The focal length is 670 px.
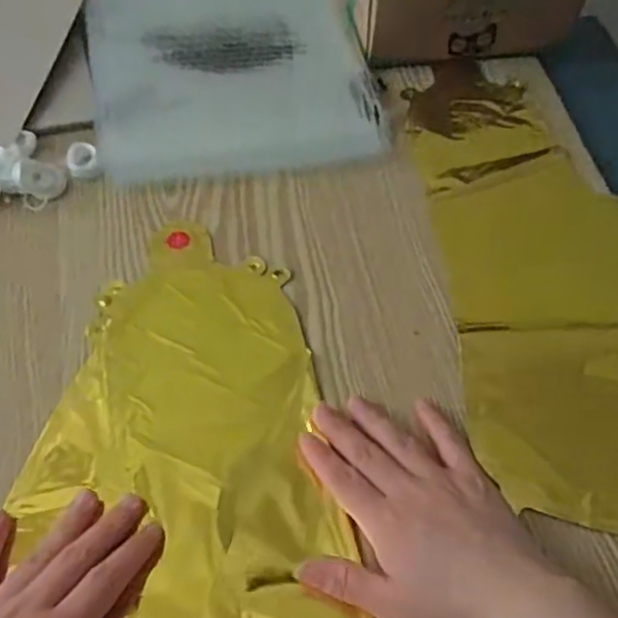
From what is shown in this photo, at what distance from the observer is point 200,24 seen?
1.880 ft

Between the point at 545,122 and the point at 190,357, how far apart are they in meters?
0.34

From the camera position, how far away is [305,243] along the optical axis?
0.47m

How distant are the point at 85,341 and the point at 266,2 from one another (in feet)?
1.14

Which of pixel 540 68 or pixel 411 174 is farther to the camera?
pixel 540 68

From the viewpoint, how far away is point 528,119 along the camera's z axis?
533 millimetres

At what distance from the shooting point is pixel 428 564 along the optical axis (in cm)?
31.6

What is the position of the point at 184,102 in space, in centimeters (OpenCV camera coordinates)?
(-9.5, -15.8, 53.0)

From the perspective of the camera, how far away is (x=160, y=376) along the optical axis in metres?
0.41

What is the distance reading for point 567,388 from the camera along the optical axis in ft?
1.34

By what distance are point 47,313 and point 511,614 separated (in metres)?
0.32

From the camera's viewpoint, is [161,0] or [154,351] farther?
[161,0]

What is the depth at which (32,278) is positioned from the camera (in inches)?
17.44

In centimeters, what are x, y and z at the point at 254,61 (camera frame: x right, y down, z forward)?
(-4.3, -20.0, 55.9)

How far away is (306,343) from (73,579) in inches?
7.30

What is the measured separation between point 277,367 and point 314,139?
0.20m

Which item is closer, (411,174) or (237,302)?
(237,302)

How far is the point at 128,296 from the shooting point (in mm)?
439

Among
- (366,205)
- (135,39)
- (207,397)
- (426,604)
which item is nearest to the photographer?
(426,604)

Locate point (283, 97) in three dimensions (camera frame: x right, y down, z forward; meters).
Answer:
(-0.020, -0.166, 0.541)

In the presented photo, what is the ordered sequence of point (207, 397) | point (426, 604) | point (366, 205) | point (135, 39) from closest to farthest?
point (426, 604)
point (207, 397)
point (366, 205)
point (135, 39)

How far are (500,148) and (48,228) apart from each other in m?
0.33

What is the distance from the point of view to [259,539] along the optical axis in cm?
34.9
